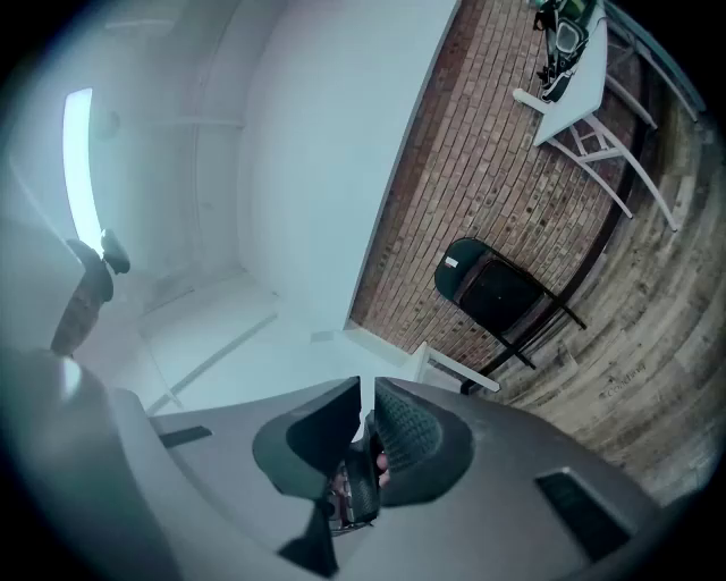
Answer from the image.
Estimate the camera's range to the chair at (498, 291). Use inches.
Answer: 34.3 in
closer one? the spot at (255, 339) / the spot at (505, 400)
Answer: the spot at (505, 400)
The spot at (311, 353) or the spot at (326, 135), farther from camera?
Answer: the spot at (311, 353)
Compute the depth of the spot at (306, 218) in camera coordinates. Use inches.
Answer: 48.7 in
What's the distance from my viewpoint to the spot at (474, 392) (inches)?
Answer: 51.4 in
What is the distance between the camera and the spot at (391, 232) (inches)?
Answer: 45.2 in
